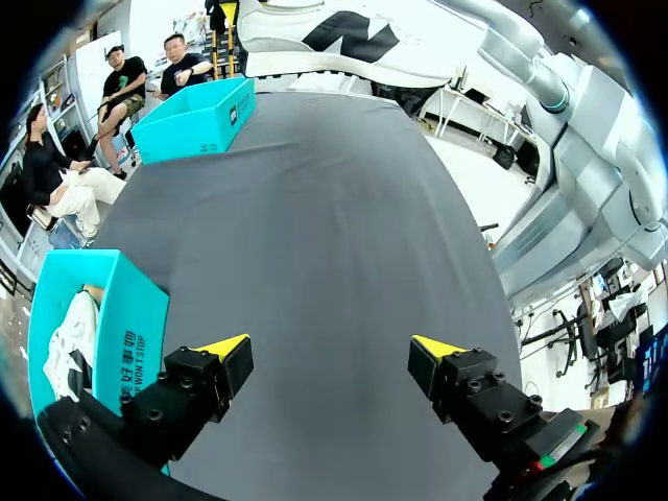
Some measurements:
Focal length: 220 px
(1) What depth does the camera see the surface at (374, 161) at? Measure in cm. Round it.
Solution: 54
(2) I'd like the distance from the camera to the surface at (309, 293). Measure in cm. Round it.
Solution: 33
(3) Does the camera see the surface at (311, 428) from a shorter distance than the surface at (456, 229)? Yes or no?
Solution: Yes
